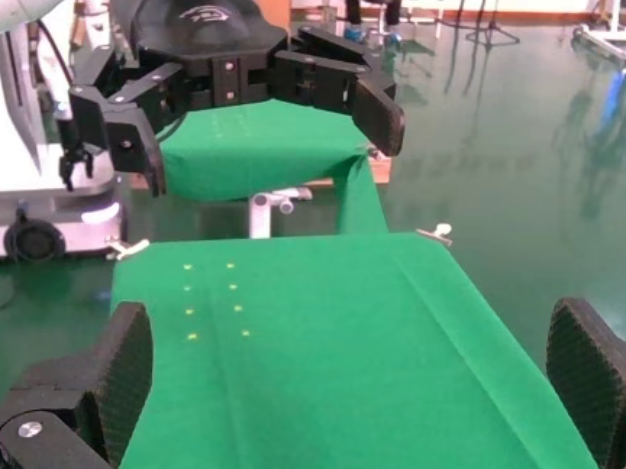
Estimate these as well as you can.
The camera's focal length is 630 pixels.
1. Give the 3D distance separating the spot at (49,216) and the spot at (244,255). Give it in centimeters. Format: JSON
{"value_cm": 108.0}
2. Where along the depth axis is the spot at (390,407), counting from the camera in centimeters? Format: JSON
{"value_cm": 73.5}
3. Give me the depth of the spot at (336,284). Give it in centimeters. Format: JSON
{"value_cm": 95.9}
